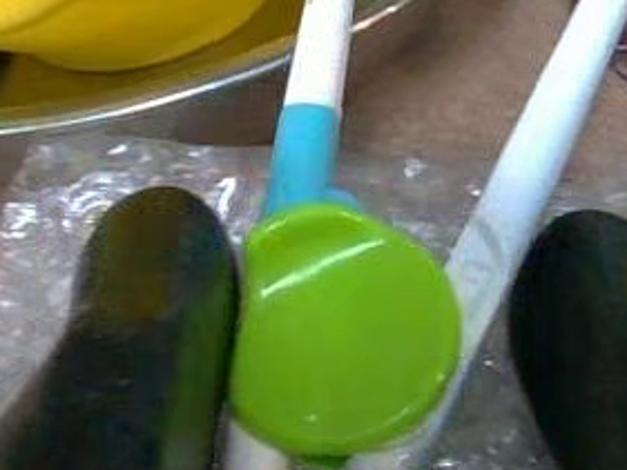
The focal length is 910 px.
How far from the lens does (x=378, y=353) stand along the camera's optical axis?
8.9 cm

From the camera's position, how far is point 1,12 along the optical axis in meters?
0.120

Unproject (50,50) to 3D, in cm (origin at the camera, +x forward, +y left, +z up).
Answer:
(14.6, 4.3, 3.0)

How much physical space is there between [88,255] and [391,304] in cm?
3.1

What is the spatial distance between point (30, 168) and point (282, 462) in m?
0.065

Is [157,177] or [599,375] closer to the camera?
[599,375]

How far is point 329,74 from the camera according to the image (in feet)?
0.396

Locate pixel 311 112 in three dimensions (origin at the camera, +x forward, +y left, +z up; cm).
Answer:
(11.5, 0.0, 1.6)

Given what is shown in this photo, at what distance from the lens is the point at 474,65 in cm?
16.8

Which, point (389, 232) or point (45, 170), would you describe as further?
point (45, 170)

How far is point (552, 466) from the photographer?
3.62 inches

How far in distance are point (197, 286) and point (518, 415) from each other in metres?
0.037

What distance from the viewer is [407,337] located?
0.292ft

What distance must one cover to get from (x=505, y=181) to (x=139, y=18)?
7.2 cm

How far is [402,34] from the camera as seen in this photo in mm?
150

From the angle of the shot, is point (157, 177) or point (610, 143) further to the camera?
point (610, 143)

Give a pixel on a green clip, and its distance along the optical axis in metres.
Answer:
(344,330), 0.089 metres

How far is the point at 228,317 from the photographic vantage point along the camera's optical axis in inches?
3.48
